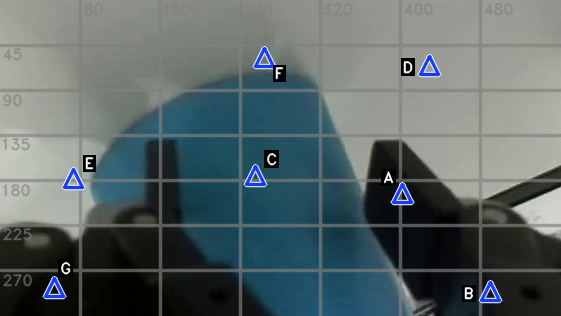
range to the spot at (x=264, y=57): 19.0cm.
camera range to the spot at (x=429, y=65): 23.4cm.
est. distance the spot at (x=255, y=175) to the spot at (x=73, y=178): 6.4cm.
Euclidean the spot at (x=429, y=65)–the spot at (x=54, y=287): 16.2cm.
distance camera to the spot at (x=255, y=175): 17.2cm.
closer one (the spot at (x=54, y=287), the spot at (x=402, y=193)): The spot at (x=54, y=287).
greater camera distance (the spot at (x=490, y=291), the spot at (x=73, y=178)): The spot at (x=73, y=178).
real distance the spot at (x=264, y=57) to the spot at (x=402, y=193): 6.3cm.
